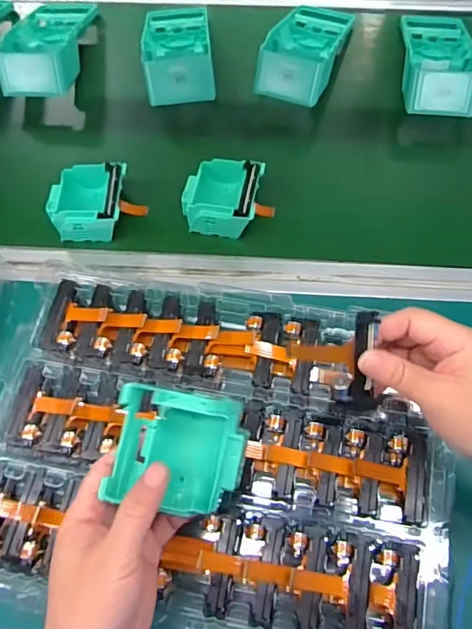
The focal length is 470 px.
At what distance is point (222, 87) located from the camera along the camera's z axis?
0.611 meters

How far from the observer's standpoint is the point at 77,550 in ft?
0.898

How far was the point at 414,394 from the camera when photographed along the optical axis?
0.281m

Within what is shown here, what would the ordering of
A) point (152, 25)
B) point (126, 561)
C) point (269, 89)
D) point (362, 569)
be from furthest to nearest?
point (152, 25) → point (269, 89) → point (362, 569) → point (126, 561)

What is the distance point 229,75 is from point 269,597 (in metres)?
0.582

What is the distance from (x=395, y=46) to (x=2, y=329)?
23.32 inches

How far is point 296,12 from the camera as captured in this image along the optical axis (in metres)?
0.634

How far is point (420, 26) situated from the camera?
2.034 ft

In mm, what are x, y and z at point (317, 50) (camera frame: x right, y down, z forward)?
(106, -333, 598)

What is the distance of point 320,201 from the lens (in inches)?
21.76

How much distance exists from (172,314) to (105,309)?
5.8 centimetres

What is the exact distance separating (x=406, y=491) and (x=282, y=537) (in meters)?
0.102

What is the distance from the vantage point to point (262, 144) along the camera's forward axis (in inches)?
22.36

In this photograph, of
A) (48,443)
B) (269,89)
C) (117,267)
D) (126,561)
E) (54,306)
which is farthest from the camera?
(269,89)

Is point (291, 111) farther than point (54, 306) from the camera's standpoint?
Yes

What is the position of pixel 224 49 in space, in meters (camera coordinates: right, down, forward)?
(-0.012, -0.344, 0.627)

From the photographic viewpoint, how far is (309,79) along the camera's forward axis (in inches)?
21.53

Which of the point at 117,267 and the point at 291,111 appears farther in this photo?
the point at 291,111

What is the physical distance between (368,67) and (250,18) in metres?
0.171

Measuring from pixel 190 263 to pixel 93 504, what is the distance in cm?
27.2

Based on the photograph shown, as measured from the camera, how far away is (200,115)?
0.603 metres

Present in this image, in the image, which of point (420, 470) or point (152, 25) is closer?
point (420, 470)

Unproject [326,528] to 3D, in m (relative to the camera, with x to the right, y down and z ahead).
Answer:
(0.069, 0.161, 0.344)
